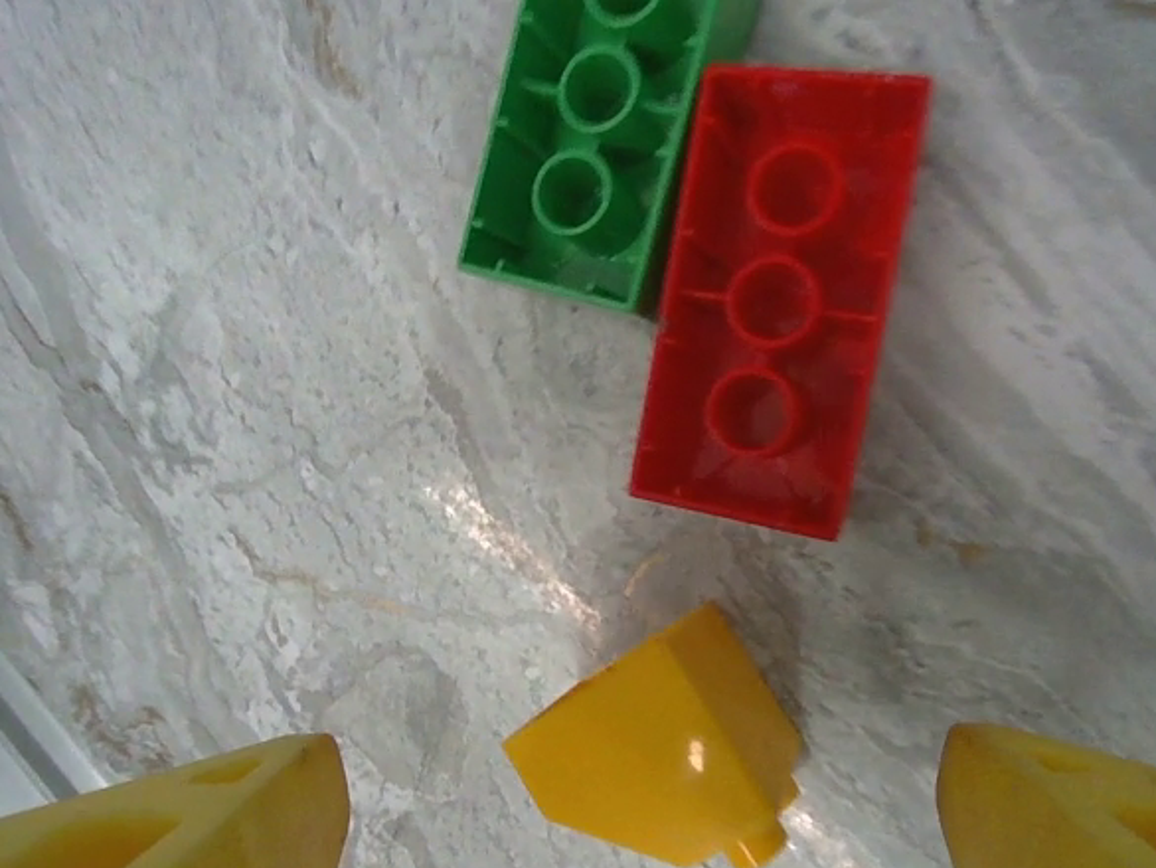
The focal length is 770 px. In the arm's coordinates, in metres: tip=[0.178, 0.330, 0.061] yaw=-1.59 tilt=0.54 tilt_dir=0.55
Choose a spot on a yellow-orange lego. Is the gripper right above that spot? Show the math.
Yellow-orange lego: pixel (664, 756)
Going straight down, the gripper lands at: (674, 731)
Error right in the picture ≈ -0.001 m
Error up in the picture ≈ -0.003 m
Picture right, in the arm's axes = (cos(yaw), sin(yaw)) = (cos(-1.59), sin(-1.59)) = (-0.019, -1.000)
Picture up, in the arm's axes = (-sin(yaw), cos(yaw)) = (1.000, -0.019)
Move = error right × picture right + error up × picture up = -0.001 × (-0.019, -1.000) + (-0.003) × (1.000, -0.019) = (-0.003, 0.001) m
Target = tip + move = (0.178, 0.330) + (-0.003, 0.001) = (0.175, 0.331) m
Distance to move = √((-0.003)² + 0.001²) = 0.003 m
Lined up (within 0.02 m)? 0.003 < 0.02, so yes
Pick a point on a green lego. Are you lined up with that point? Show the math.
Green lego: pixel (574, 208)
Going straight down, the gripper lands at: (674, 731)
Error right in the picture ≈ -0.020 m
Error up in the picture ≈ 0.081 m
Picture right, in the arm's axes = (cos(yaw), sin(yaw)) = (cos(-1.59), sin(-1.59)) = (-0.019, -1.000)
Picture up, in the arm's axes = (-sin(yaw), cos(yaw)) = (1.000, -0.019)
Move = error right × picture right + error up × picture up = -0.020 × (-0.019, -1.000) + 0.081 × (1.000, -0.019) = (0.081, 0.018) m
Target = tip + move = (0.178, 0.330) + (0.081, 0.018) = (0.259, 0.348) m
Distance to move = √(0.081² + 0.018²) = 0.083 m
Lined up (within 0.02 m)? 0.083 ≥ 0.02, so no
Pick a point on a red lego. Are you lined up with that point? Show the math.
Red lego: pixel (801, 163)
Going straight down, the gripper lands at: (674, 731)
Error right in the picture ≈ 0.018 m
Error up in the picture ≈ 0.079 m
Picture right, in the arm's axes = (cos(yaw), sin(yaw)) = (cos(-1.59), sin(-1.59)) = (-0.019, -1.000)
Picture up, in the arm's axes = (-sin(yaw), cos(yaw)) = (1.000, -0.019)
Move = error right × picture right + error up × picture up = 0.018 × (-0.019, -1.000) + 0.079 × (1.000, -0.019) = (0.079, -0.020) m
Target = tip + move = (0.178, 0.330) + (0.079, -0.020) = (0.257, 0.310) m
Distance to move = √(0.079² + (-0.020)²) = 0.081 m
Lined up (within 0.02 m)? 0.081 ≥ 0.02, so no
